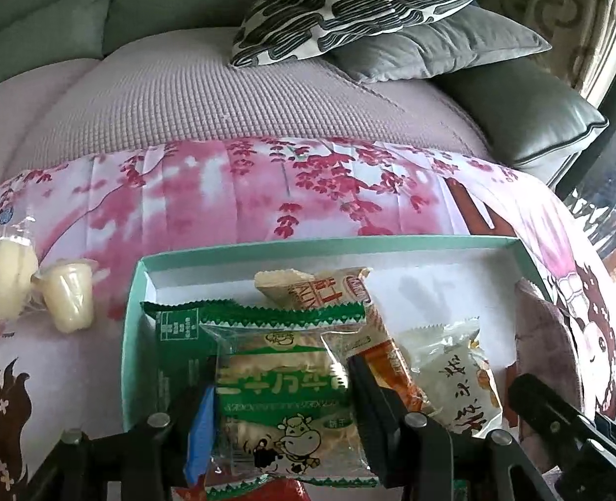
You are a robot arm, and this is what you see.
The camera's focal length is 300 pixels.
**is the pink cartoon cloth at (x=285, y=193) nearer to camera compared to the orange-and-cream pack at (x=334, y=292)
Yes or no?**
No.

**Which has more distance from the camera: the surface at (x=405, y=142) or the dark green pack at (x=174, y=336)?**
surface at (x=405, y=142)

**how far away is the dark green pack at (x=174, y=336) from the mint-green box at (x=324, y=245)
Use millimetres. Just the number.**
97

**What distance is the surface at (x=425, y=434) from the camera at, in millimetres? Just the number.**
67

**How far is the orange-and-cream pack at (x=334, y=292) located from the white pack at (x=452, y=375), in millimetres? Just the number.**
86

